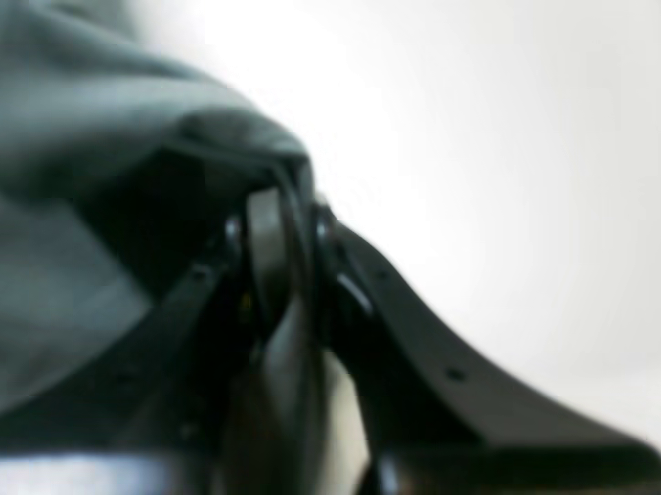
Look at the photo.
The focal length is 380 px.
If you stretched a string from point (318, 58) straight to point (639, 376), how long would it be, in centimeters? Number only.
23.9

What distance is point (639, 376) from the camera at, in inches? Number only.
7.6

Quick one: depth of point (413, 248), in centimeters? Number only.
19.9

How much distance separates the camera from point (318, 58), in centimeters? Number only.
23.1

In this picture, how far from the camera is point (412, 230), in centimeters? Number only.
20.2

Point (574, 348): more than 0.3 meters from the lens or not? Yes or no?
no

